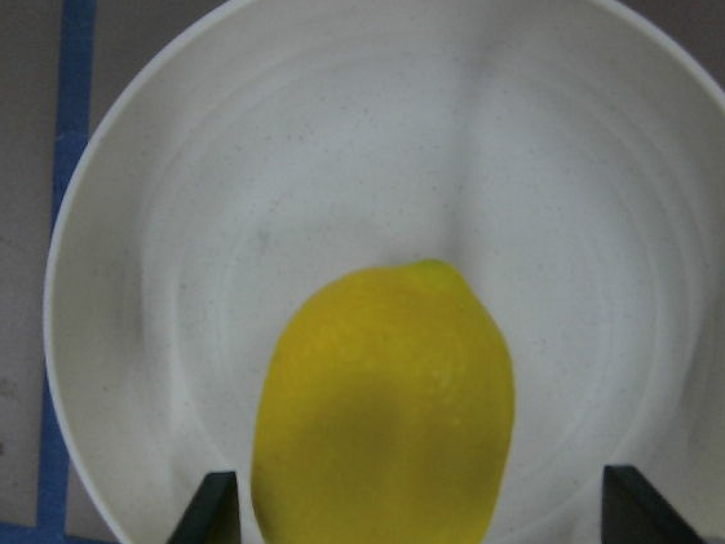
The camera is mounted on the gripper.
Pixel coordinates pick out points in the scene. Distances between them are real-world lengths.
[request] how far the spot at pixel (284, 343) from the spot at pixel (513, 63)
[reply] ~10.3 centimeters
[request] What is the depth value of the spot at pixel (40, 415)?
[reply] ~20.5 centimeters
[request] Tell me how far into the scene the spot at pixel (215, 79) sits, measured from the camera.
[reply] ~17.1 centimeters
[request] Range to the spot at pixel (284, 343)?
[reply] ~17.4 centimeters
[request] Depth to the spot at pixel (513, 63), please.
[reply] ~17.0 centimeters
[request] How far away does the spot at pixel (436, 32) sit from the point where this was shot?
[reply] ~16.8 centimeters
